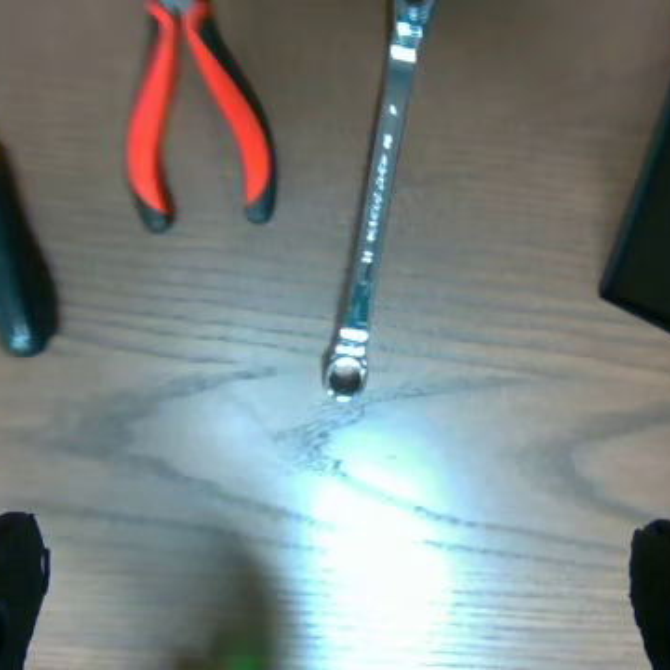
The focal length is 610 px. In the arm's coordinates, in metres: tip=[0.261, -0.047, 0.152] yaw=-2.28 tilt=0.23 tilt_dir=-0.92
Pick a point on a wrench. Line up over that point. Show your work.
Wrench: at (347, 365)
Going straight down, the gripper lands at: (320, 328)
Offset right in the image ≈ 0.011 m
Offset up in the image ≈ -0.016 m
Image right, in the arm's axes = (cos(yaw), sin(yaw)) = (cos(-2.28), sin(-2.28)) = (-0.651, -0.759)
Image up, in the arm's axes = (-sin(yaw), cos(yaw)) = (0.759, -0.651)
Move = offset right × image right + offset up × image up = 0.011 × (-0.651, -0.759) + (-0.016) × (0.759, -0.651) = (-0.019, 0.002) m
New position = tip + move = (0.261, -0.047) + (-0.019, 0.002) = (0.242, -0.045) m
Distance to move = √((-0.019)² + 0.002²) = 0.019 m
Lined up to begin with (within 0.02 m)? 0.019 < 0.02, so yes
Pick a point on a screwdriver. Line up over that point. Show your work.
Screwdriver: at (15, 278)
Going straight down, the gripper lands at: (320, 328)
Offset right in the image ≈ -0.117 m
Offset up in the image ≈ 0.024 m
Image right, in the arm's axes = (cos(yaw), sin(yaw)) = (cos(-2.28), sin(-2.28)) = (-0.651, -0.759)
Image up, in the arm's axes = (-sin(yaw), cos(yaw)) = (0.759, -0.651)
Move = offset right × image right + offset up × image up = -0.117 × (-0.651, -0.759) + 0.024 × (0.759, -0.651) = (0.094, 0.073) m
New position = tip + move = (0.261, -0.047) + (0.094, 0.073) = (0.355, 0.026) m
Distance to move = √(0.094² + 0.073²) = 0.119 m
Lined up to begin with (within 0.02 m)? 0.119 ≥ 0.02, so no
